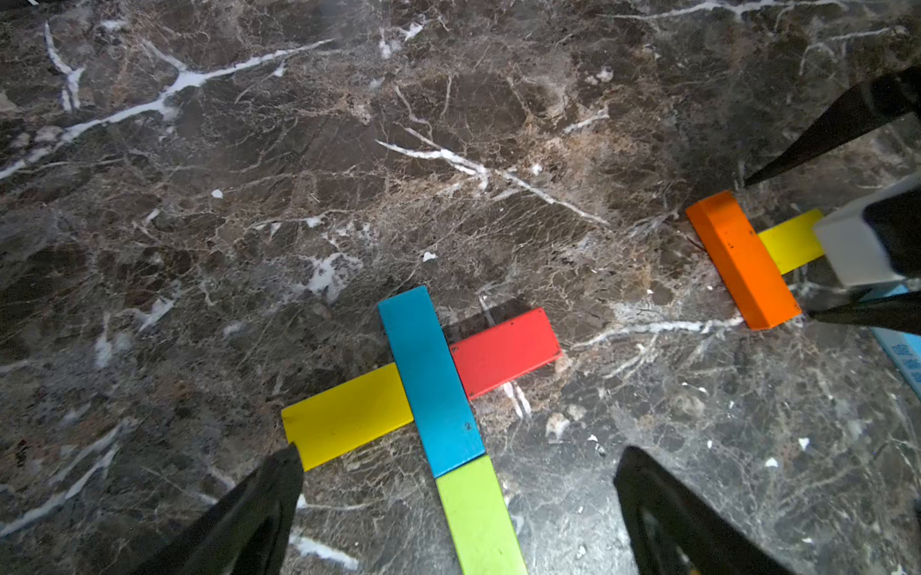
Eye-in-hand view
Q: Okay, the red block near (x=516, y=346) versus the orange block near (x=740, y=256): which one's closer to the camera? Tell me briefly.
A: It's the red block.
Q: Measure longest side of the red block near (x=516, y=346). Tell me briefly.
A: Around 5.9 cm, longest side.
Q: Depth estimate for the yellow block near (x=347, y=416), please. Tell me briefly.
A: Its depth is about 16.4 cm.
Q: Straight-line distance, the yellow block near (x=347, y=416) to the red block near (x=516, y=346)? Tell me briefly.
A: Best guess: 9.6 cm.
